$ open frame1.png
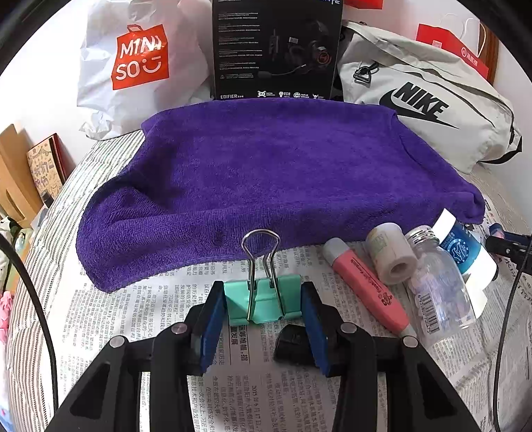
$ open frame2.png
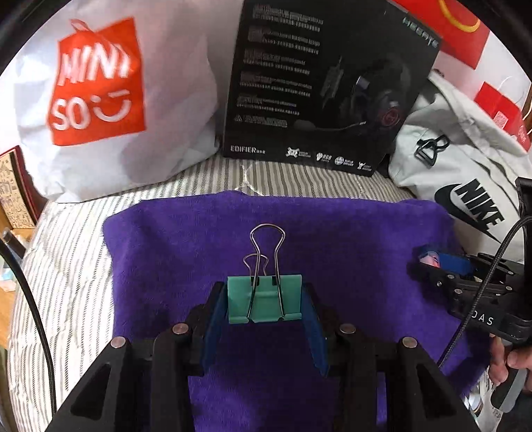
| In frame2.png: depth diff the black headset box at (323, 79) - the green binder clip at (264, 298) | 63 millimetres |
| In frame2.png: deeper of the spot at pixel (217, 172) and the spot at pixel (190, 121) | The spot at pixel (217, 172) |
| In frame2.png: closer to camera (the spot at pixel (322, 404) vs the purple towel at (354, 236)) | The spot at pixel (322, 404) |
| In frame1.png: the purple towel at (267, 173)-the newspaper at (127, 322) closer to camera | The newspaper |
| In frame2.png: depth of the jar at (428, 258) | 165 millimetres |
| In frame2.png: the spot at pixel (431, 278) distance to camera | 144 millimetres |
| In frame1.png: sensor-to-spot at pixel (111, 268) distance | 108 millimetres |
